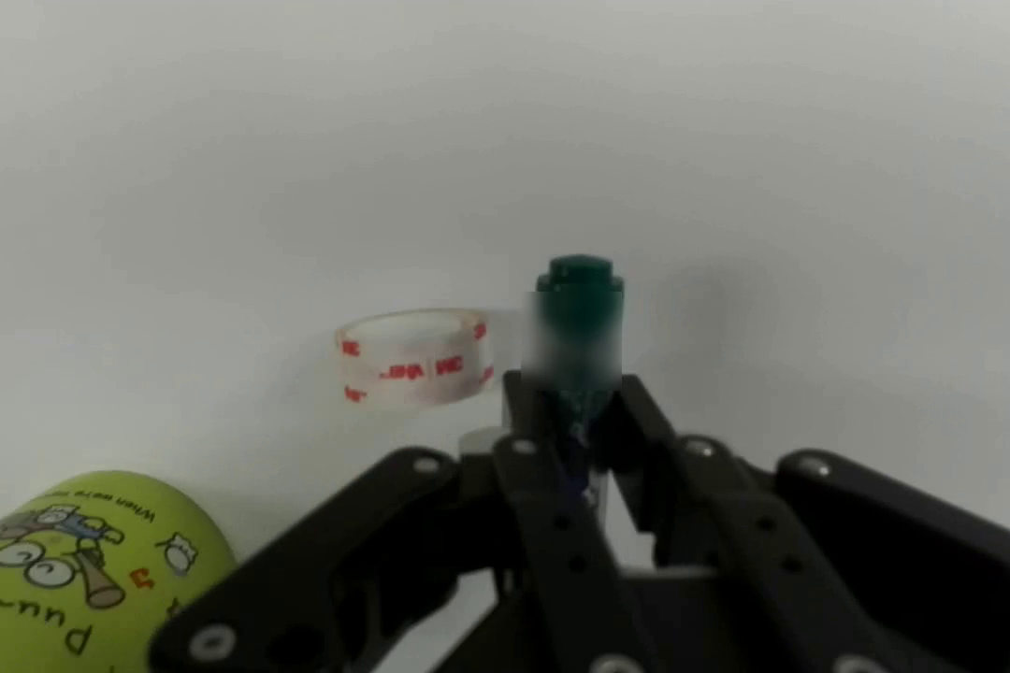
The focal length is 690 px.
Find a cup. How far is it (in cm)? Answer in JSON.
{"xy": [51, 594], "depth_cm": 17.6}
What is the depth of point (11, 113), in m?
0.21
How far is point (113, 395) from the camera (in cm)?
23.0
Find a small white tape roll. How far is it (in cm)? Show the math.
Position in the image: (413, 353)
Edges: (338, 367), (489, 349)
Span in the image = √((489 - 338)² + (367 - 349)²) = 152 px
Real span ≈ 4.1 cm
Distance from the camera = focal length · real span / span in the image = 690 · 4.1 / 152 = 18.6 cm
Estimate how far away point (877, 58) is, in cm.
18.4
